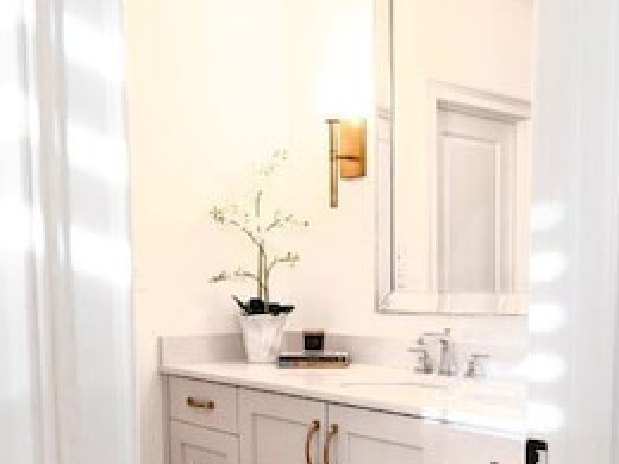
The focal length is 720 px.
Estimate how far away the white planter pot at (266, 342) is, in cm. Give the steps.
Endpoints: (264, 314), (264, 364)
Real span ≈ 19.3 cm
Span in pixels = 364 - 314 = 50 px
Distance = focal length * real span / span in pixels = 720 * 19.3 / 50 = 277.9 cm
